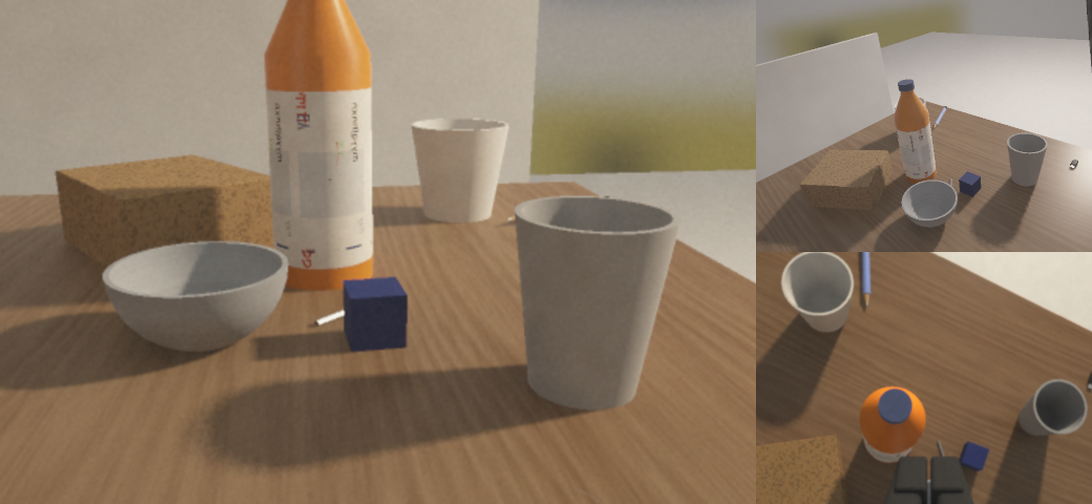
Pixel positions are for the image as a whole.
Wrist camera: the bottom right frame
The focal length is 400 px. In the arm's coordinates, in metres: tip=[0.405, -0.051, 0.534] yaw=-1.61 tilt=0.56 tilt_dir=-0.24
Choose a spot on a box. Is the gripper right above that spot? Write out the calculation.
Box: pixel (780, 494)
Spot straight below the gripper: (889, 493)
Offset right in the picture ≈ -0.131 m
Offset up in the picture ≈ -0.003 m
Picture right, in the arm's axes = (cos(yaw), sin(yaw)) = (cos(-1.61), sin(-1.61)) = (-0.039, -0.999)
Picture up, in the arm's axes = (-sin(yaw), cos(yaw)) = (0.999, -0.039)
Move = offset right × picture right + offset up × picture up = -0.131 × (-0.039, -0.999) + (-0.003) × (0.999, -0.039) = (0.002, 0.131) m
Goal = tip + move = (0.405, -0.051) + (0.002, 0.131) = (0.407, 0.080) m
Length of the move = √(0.002² + 0.131²) = 0.131 m
Lined up (within 0.02 m)? 0.131 ≥ 0.02, so no
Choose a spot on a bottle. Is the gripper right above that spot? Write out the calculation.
Bottle: pixel (894, 431)
Spot straight below the gripper: (889, 493)
Offset right in the picture ≈ -0.001 m
Offset up in the picture ≈ 0.056 m
Picture right, in the arm's axes = (cos(yaw), sin(yaw)) = (cos(-1.61), sin(-1.61)) = (-0.039, -0.999)
Picture up, in the arm's axes = (-sin(yaw), cos(yaw)) = (0.999, -0.039)
Move = offset right × picture right + offset up × picture up = -0.001 × (-0.039, -0.999) + 0.056 × (0.999, -0.039) = (0.056, -0.001) m
Goal = tip + move = (0.405, -0.051) + (0.056, -0.001) = (0.461, -0.052) m
Length of the move = √(0.056² + (-0.001)²) = 0.056 m
Lined up (within 0.02 m)? 0.056 ≥ 0.02, so no
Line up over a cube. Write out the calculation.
Cube: pixel (973, 456)
Spot straight below the gripper: (889, 493)
Offset right in the picture ≈ 0.111 m
Offset up in the picture ≈ 0.048 m
Picture right, in the arm's axes = (cos(yaw), sin(yaw)) = (cos(-1.61), sin(-1.61)) = (-0.039, -0.999)
Picture up, in the arm's axes = (-sin(yaw), cos(yaw)) = (0.999, -0.039)
Move = offset right × picture right + offset up × picture up = 0.111 × (-0.039, -0.999) + 0.048 × (0.999, -0.039) = (0.044, -0.113) m
Goal = tip + move = (0.405, -0.051) + (0.044, -0.113) = (0.449, -0.164) m
Length of the move = √(0.044² + (-0.113)²) = 0.121 m
Lined up before the move (within 0.02 m)? 0.121 ≥ 0.02, so no
